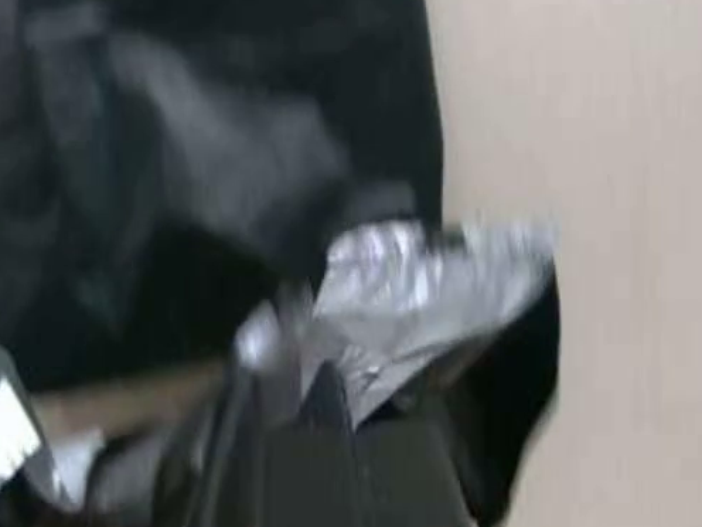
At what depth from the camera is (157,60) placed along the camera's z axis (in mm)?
412

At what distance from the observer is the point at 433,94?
427 mm

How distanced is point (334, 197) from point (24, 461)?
0.250 meters

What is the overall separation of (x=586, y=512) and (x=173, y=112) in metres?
0.360

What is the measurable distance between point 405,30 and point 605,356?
0.716 feet

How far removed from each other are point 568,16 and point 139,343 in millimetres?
305

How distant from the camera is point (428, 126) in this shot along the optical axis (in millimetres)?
424

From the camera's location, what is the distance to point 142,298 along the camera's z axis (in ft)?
1.392

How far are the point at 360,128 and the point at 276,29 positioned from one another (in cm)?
6.5

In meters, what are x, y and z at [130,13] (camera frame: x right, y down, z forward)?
(-0.131, -0.111, 0.410)

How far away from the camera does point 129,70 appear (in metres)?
0.413

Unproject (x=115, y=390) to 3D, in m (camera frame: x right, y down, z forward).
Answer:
(-0.164, 0.066, 0.468)

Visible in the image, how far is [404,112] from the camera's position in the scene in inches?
16.51

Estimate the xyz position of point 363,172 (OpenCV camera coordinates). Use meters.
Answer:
(0.006, -0.041, 0.421)

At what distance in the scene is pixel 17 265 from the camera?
437 mm

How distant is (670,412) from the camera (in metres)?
0.491

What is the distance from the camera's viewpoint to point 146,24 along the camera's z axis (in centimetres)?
41.1

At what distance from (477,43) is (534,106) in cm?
4.7
